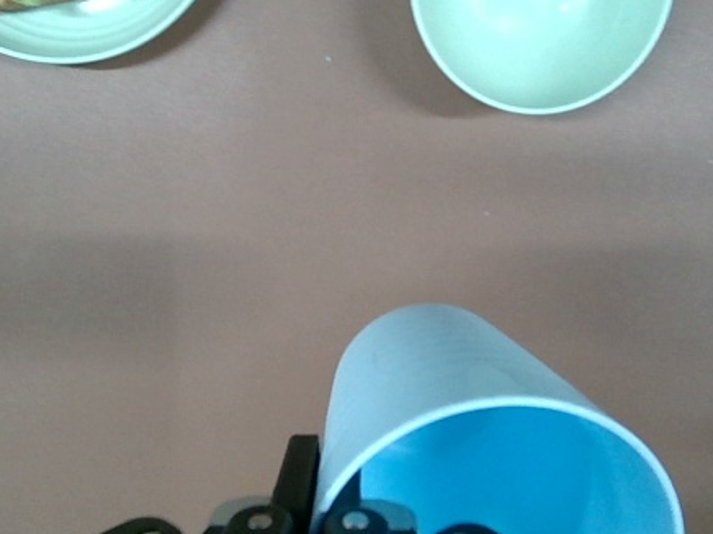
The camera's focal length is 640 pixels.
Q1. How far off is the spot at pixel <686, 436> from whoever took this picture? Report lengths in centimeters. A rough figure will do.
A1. About 44 centimeters.

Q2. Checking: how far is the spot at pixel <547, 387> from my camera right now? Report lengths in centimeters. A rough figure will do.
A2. Somewhere near 12 centimeters.

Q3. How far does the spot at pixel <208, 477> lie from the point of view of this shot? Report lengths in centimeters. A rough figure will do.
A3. 44 centimeters or so.

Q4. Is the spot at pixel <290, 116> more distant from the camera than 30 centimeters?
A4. Yes.

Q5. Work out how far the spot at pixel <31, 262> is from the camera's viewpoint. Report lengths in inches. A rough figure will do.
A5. About 16 inches.

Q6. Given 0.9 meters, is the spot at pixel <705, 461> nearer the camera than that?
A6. Yes.

